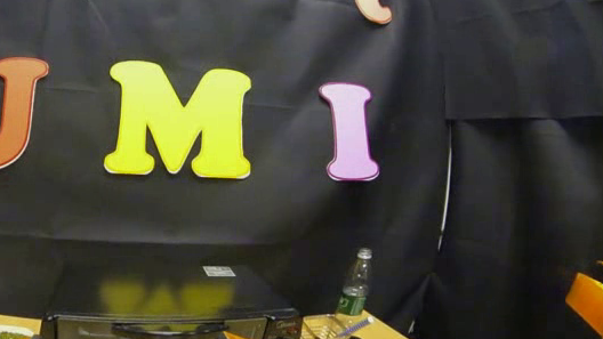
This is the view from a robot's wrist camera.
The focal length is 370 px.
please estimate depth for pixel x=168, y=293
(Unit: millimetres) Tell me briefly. It's 420mm away.
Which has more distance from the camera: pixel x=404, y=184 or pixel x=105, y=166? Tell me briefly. It's pixel x=404, y=184.
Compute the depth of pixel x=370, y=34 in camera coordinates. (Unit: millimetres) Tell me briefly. Pixel x=370, y=34 sits about 1002mm away.
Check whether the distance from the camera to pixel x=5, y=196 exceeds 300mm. yes
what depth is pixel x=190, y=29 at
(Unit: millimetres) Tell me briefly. It's roughly 757mm from the lens.
